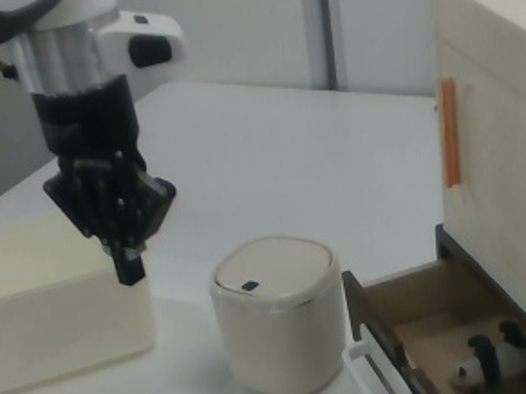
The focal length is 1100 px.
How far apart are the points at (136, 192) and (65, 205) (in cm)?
7.3
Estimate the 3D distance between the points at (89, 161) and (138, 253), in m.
0.090
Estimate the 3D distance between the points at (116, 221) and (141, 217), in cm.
2.6
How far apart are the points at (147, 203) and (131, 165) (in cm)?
3.2
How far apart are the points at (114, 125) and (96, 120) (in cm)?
1.6
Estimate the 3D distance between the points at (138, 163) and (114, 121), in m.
0.042
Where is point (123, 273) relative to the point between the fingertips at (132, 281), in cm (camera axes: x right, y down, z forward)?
-0.5, -0.5, -1.5
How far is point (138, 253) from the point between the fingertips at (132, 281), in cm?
3.0
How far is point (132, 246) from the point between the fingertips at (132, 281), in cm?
4.0
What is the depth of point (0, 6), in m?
0.718
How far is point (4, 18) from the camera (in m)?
0.725
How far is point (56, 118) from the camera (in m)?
0.837
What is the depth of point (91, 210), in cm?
90.1
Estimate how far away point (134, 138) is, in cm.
86.6
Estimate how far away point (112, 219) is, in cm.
89.2
